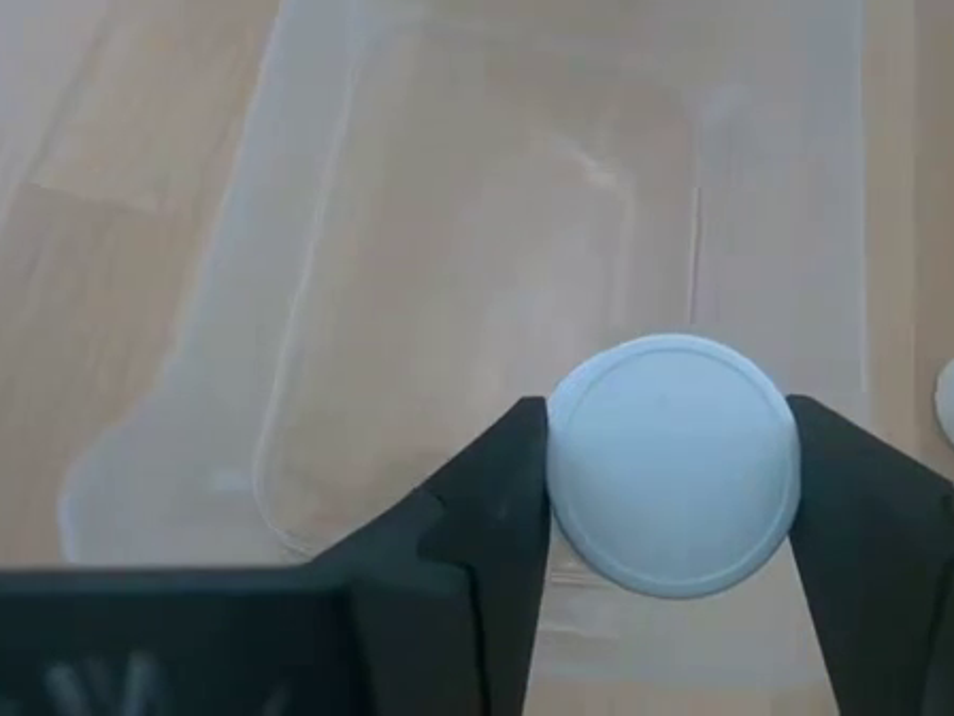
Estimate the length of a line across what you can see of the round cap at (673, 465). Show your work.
True size ≈ 3.5 cm
Edges: (673, 335), (673, 597)
Size in the image = 597 - 335 = 262 px
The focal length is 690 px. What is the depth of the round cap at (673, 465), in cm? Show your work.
Depth = focal length * true size / size in the image = 690 * 3.5 / 262 = 9.2 cm
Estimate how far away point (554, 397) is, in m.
0.098
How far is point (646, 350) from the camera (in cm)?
9.8
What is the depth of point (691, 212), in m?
0.230
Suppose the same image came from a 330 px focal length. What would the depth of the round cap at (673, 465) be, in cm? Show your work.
Depth = focal length * true size / size in the image = 330 * 3.5 / 262 = 4.4 cm
